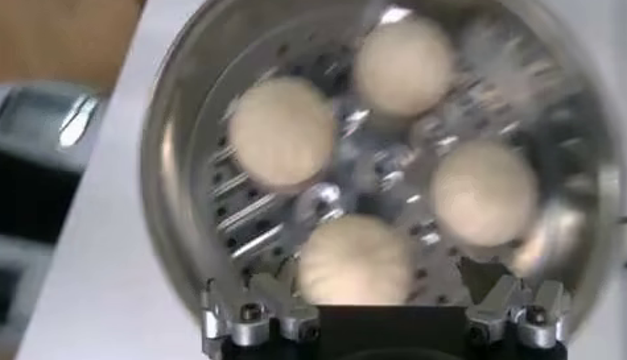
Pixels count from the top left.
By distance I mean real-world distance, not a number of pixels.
Q1. how far away is the spot at pixel (370, 330) from the spot at pixel (527, 50)
A1. About 25.5 cm.

Q2. Looking at this photo, what's the depth of the spot at pixel (292, 313)?
A2. About 15.1 cm.

Q3. Not the pixel distance, the real one: how far is the spot at pixel (219, 74) from the spot at pixel (271, 33)?
A3. About 5.0 cm.

